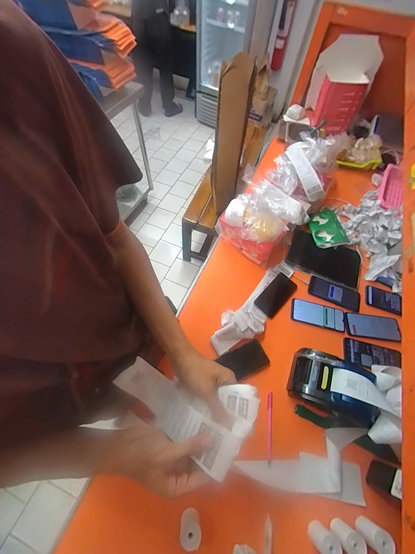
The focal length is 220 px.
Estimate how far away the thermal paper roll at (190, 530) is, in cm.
42.3
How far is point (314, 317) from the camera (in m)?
0.67
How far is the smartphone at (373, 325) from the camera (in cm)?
65.9
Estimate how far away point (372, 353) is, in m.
0.61
